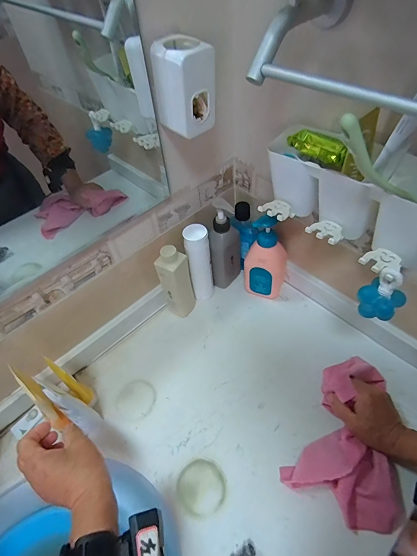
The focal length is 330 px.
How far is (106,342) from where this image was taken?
66.0 cm

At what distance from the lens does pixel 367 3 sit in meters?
0.325

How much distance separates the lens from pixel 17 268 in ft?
2.648

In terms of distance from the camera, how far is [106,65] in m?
0.789

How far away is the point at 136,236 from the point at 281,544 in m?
0.508

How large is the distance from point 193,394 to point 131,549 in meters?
0.279

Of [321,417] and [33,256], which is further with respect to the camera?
[33,256]

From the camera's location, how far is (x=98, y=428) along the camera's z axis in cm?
56.5

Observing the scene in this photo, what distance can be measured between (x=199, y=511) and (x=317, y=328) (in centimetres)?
38.6

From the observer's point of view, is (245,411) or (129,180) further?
(129,180)

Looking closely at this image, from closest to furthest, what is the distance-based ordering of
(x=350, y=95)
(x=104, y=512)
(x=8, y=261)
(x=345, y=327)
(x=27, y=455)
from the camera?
(x=350, y=95), (x=104, y=512), (x=27, y=455), (x=345, y=327), (x=8, y=261)

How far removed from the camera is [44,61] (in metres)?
0.985

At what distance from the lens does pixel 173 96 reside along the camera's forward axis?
0.420 meters

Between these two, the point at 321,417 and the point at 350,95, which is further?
the point at 321,417

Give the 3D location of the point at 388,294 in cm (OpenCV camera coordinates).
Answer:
(23.6, 2.1, 42.6)

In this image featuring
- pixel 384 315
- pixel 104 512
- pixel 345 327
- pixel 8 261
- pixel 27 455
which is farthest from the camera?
pixel 8 261

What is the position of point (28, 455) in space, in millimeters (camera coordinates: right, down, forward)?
(-211, 208, 382)

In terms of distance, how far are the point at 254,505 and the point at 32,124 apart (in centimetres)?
101.8

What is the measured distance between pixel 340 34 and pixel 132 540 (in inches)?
23.27

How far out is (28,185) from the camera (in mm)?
1047

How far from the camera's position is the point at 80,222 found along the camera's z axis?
2.950 ft

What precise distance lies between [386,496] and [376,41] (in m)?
0.571

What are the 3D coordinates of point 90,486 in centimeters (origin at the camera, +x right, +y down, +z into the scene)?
(-12.8, 22.7, 35.5)
